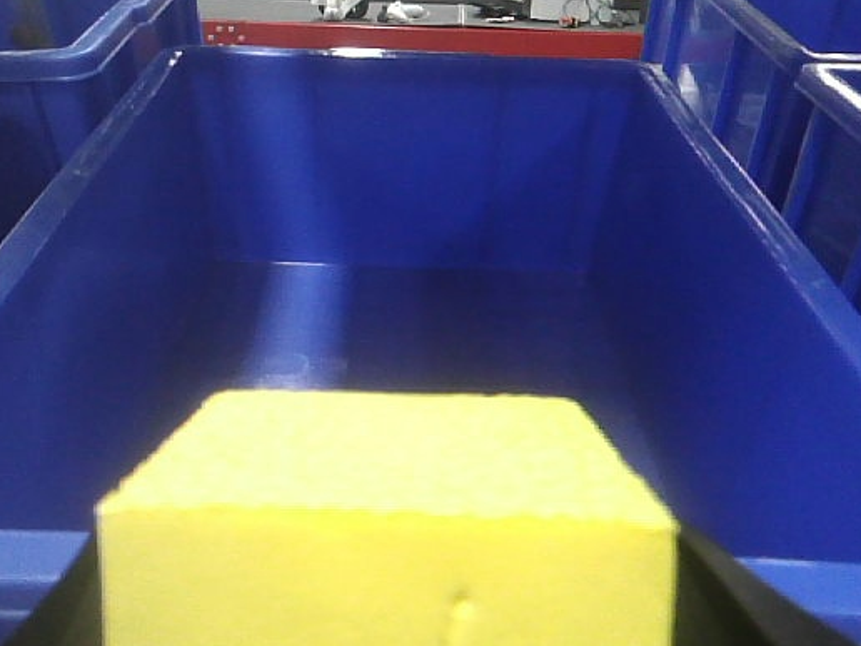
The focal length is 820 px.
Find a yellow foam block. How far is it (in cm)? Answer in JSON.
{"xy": [362, 586], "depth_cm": 7.4}
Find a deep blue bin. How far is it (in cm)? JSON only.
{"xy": [256, 227], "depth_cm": 65.7}
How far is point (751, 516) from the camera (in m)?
0.375
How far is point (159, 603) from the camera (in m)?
0.075
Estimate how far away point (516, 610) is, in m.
0.076
